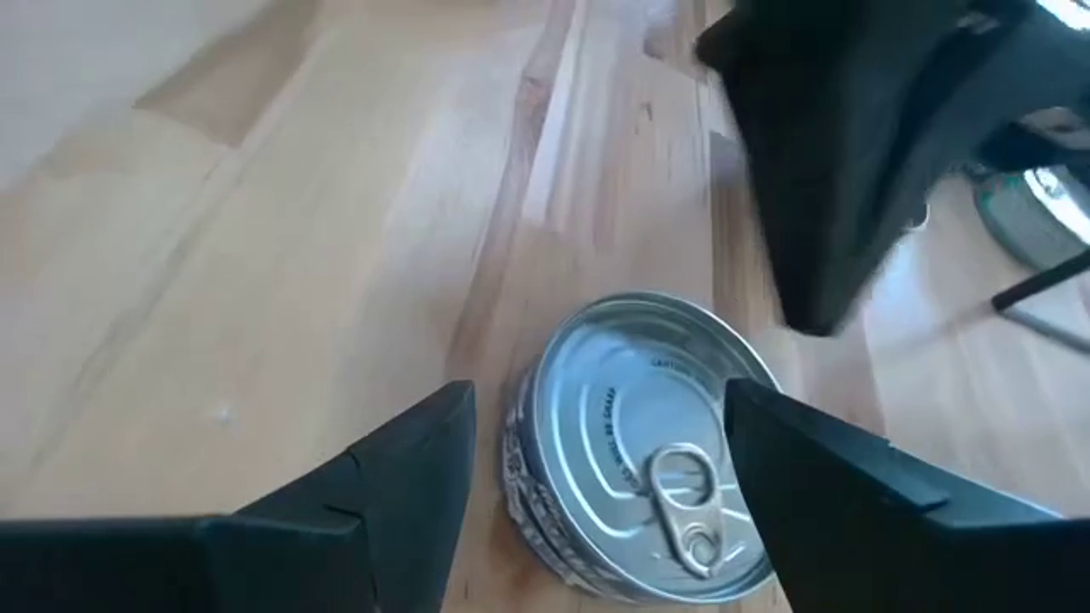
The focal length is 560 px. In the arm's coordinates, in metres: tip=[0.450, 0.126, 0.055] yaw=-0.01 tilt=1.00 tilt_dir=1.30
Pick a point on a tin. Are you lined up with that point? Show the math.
Tin: at (656, 452)
Spot straight below the gripper: (550, 454)
Offset right in the image: about 0.030 m
Offset up in the image: about 0.004 m
Image right, in the arm's axes = (cos(yaw), sin(yaw)) = (cos(-0.01), sin(-0.01)) = (1.000, -0.010)
Image up, in the arm's axes = (-sin(yaw), cos(yaw)) = (0.010, 1.000)
Move = offset right * image right + offset up * image up = 0.030 * (1.000, -0.010) + 0.004 * (0.010, 1.000) = (0.030, 0.004) m
New position = tip + move = (0.450, 0.126) + (0.030, 0.004) = (0.480, 0.130) m
Distance to move = sqrt(0.030^2 + 0.004^2) = 0.030 m
Lined up (within 0.02 m)? 0.030 >= 0.02, so no
